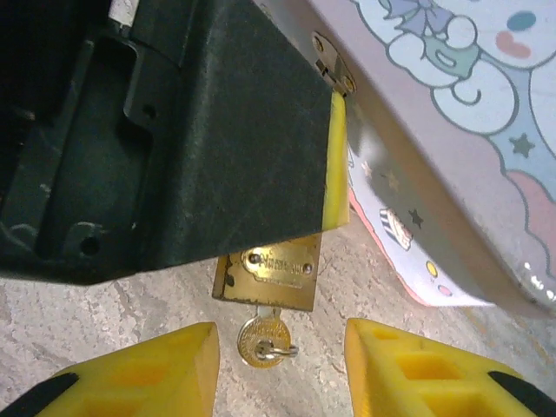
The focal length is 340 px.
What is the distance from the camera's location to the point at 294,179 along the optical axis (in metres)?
0.070

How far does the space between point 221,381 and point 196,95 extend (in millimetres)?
118

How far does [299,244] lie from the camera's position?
95mm

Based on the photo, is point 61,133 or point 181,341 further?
point 181,341

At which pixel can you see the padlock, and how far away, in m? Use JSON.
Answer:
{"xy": [268, 268], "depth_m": 0.093}

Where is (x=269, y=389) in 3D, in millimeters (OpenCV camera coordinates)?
(-4, 72, 135)

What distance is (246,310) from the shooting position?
0.143 m

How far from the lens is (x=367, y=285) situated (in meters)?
0.145

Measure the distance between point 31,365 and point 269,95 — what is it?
151 mm

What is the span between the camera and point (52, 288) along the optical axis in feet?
0.485

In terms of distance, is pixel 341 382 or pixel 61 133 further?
pixel 341 382

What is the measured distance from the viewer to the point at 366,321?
0.088 metres

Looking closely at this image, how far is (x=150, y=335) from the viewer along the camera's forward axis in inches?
5.58

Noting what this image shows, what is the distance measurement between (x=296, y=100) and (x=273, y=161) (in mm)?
16

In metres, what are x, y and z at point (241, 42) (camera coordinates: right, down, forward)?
(-0.007, -0.033, 0.066)

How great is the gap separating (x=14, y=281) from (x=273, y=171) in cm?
14.8

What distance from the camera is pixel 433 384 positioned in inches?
2.36

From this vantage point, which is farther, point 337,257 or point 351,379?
point 337,257
